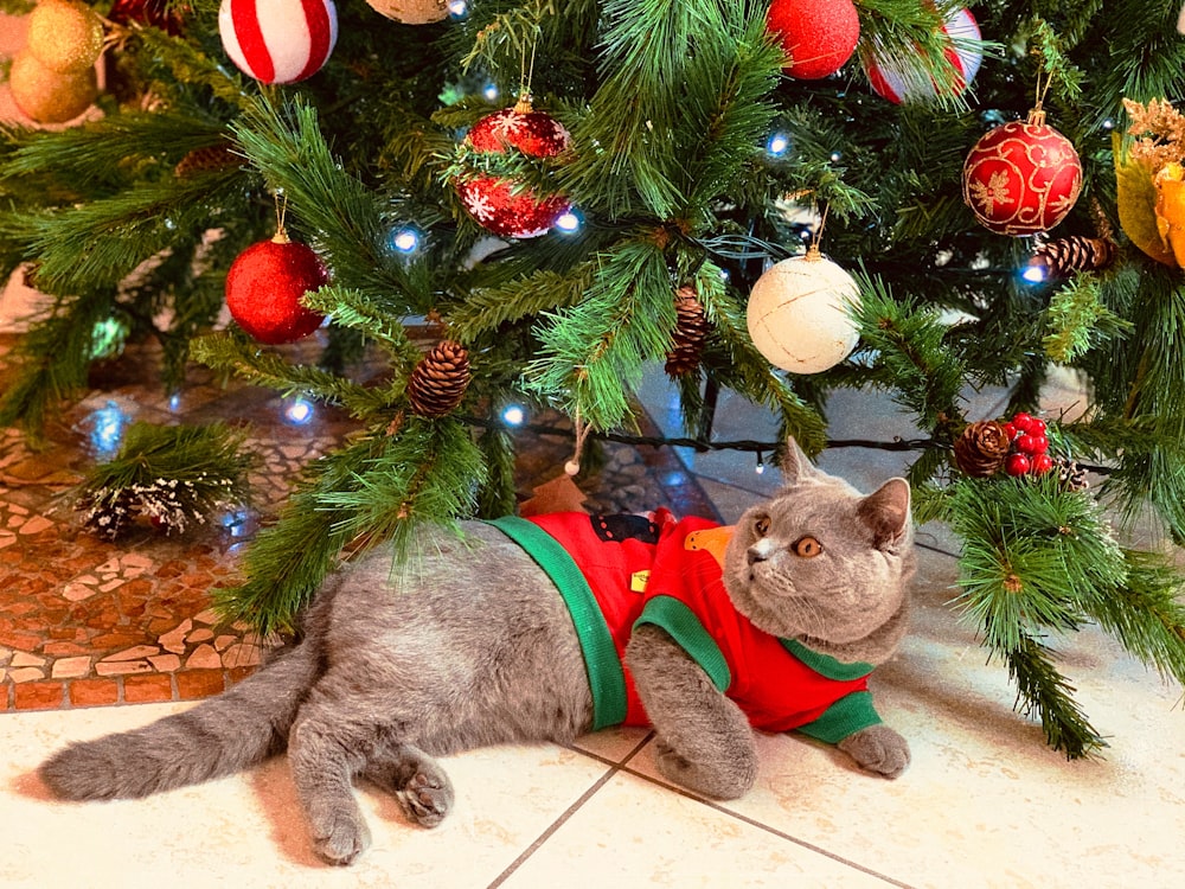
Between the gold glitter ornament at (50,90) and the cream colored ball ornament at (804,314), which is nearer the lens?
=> the cream colored ball ornament
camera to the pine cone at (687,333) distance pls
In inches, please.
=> 45.9 in
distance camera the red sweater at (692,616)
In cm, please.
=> 116.7 cm
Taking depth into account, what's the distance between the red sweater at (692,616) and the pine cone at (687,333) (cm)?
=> 18.6 cm
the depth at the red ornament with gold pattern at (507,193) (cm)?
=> 107.9 cm
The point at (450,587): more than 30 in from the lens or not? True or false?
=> true
